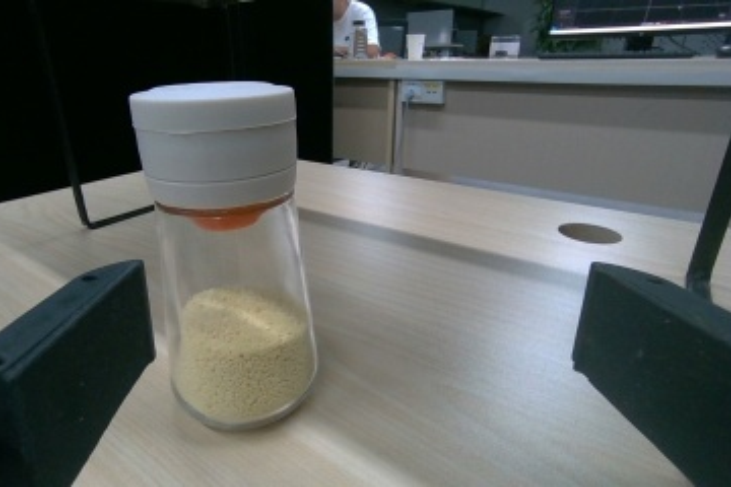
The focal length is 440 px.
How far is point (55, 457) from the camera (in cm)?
6.5
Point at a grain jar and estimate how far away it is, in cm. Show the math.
Pixel: (232, 274)
Opposite edges: (162, 261), (299, 249)
Span in the image = √((299 - 162)² + (261 - 249)²) = 138 px
True span ≈ 4.9 cm
Depth = focal length · true span / span in the image = 440 · 4.9 / 138 = 15.6 cm
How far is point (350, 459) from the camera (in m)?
0.174
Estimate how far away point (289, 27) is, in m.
1.576
